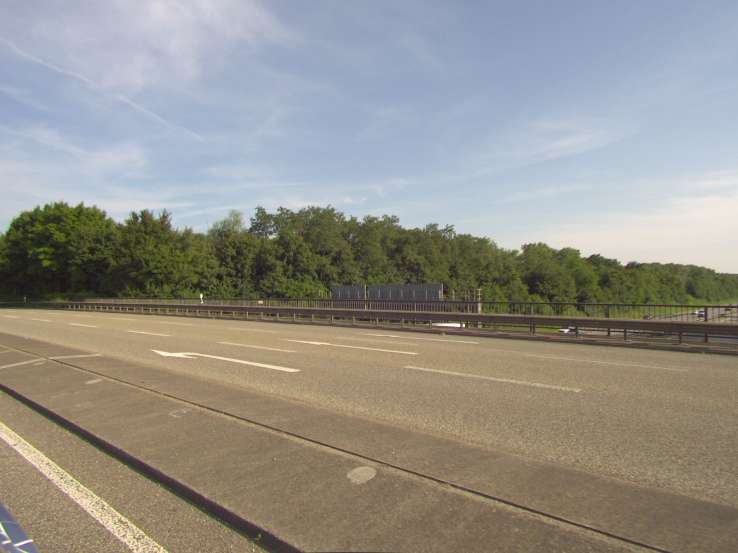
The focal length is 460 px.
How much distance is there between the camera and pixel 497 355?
35.0ft

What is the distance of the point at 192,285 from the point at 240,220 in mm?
19925

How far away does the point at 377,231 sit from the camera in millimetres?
67040

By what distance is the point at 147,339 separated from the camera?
1402cm

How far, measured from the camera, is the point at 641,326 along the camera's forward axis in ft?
43.6

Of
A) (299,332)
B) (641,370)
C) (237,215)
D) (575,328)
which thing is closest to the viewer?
(641,370)

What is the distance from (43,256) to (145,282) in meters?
16.7

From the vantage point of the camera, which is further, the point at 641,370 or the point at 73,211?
the point at 73,211

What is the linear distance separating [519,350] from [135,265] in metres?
41.1

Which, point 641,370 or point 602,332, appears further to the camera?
point 602,332

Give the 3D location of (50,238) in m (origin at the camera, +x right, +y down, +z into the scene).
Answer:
(-36.03, -4.12, 50.62)

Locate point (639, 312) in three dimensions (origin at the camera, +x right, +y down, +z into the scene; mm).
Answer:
(8226, 1052, 14379)

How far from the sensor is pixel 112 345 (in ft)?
38.4

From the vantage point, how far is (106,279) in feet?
168

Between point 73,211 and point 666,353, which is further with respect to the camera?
point 73,211

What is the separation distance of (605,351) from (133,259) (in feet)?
142

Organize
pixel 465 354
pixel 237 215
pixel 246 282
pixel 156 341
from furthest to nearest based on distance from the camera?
pixel 237 215, pixel 246 282, pixel 156 341, pixel 465 354

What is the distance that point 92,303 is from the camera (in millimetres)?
42766

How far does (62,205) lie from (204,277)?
24.1 meters

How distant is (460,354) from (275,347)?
464cm

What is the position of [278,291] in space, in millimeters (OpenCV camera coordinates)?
(-10774, 1693, 54177)

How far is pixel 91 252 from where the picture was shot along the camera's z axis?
5079 cm

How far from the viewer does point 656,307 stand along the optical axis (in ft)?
46.5
